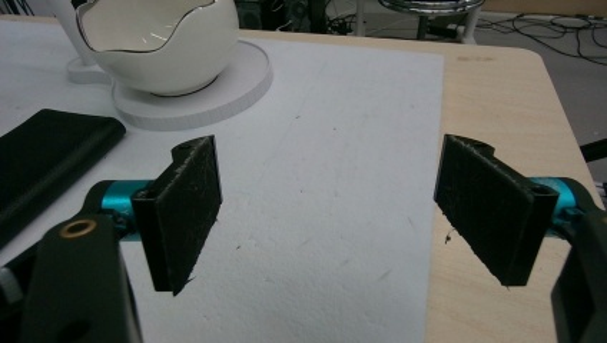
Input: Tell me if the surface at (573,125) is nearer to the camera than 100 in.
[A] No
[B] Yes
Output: [B] Yes
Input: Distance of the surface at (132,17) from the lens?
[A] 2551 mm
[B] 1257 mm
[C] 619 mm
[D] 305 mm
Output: [D] 305 mm
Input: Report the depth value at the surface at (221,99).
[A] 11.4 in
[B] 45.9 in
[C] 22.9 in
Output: [A] 11.4 in
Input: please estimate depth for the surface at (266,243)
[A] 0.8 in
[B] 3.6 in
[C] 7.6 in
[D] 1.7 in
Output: [C] 7.6 in
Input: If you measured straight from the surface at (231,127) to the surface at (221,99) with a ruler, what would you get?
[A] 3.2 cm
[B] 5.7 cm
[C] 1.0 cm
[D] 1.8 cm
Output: [A] 3.2 cm
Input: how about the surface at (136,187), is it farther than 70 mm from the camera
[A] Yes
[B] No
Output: [A] Yes
